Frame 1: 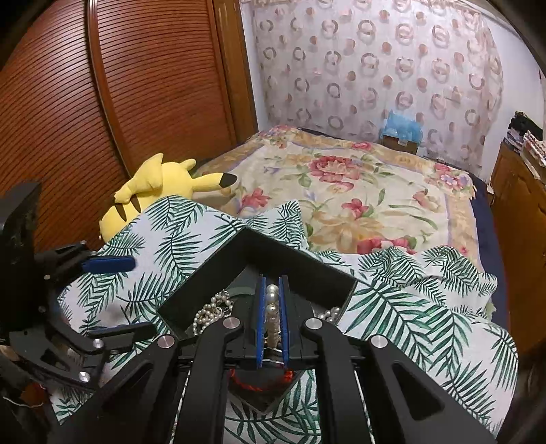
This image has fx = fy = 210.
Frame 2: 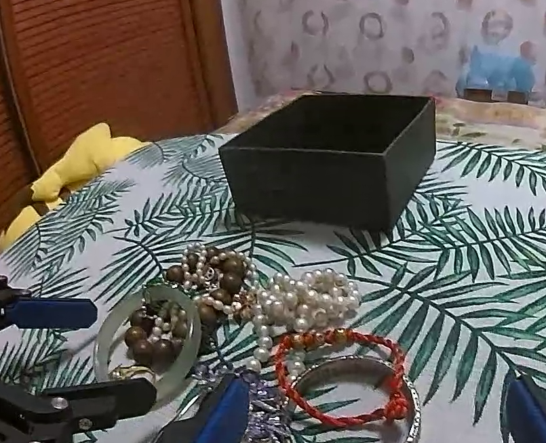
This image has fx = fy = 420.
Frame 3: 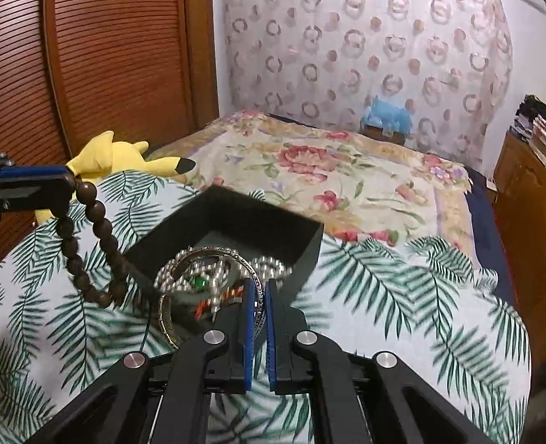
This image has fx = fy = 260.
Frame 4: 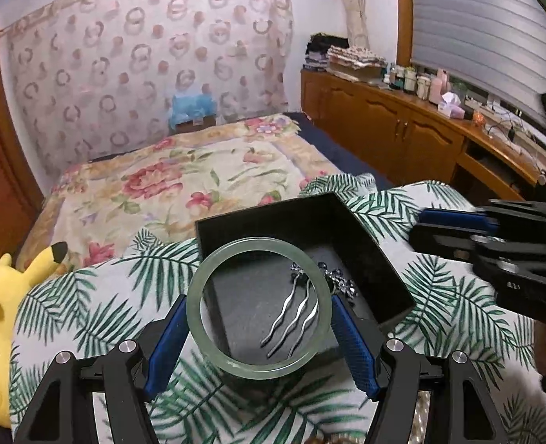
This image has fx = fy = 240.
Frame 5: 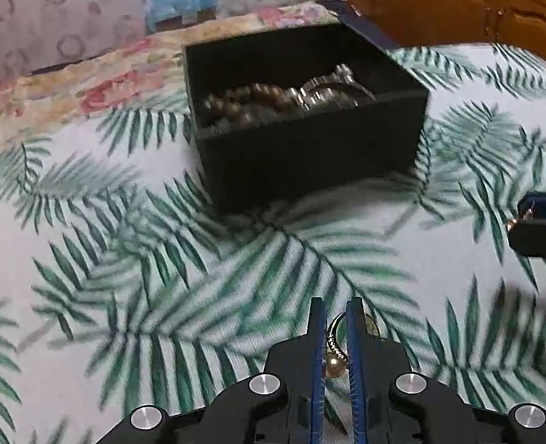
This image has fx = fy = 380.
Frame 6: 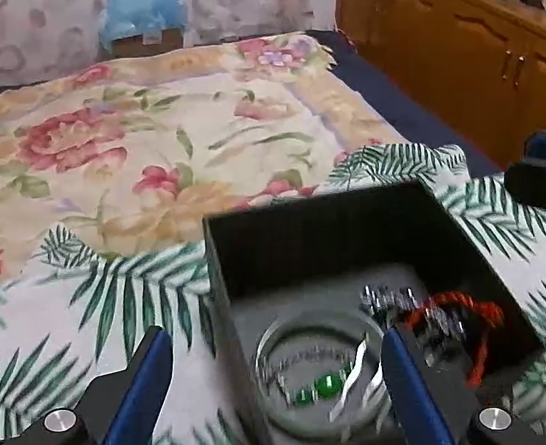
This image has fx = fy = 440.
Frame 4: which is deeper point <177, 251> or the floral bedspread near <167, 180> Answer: Farther: the floral bedspread near <167, 180>
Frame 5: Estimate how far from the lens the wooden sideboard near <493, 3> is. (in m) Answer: 1.098 meters or so.
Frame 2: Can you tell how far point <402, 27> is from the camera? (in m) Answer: Depth: 1.928 meters.
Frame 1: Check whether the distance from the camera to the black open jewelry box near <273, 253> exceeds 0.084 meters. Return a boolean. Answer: true
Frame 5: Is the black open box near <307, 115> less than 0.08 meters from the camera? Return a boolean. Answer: false
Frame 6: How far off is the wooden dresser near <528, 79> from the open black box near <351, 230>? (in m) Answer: Approximately 1.303 meters.
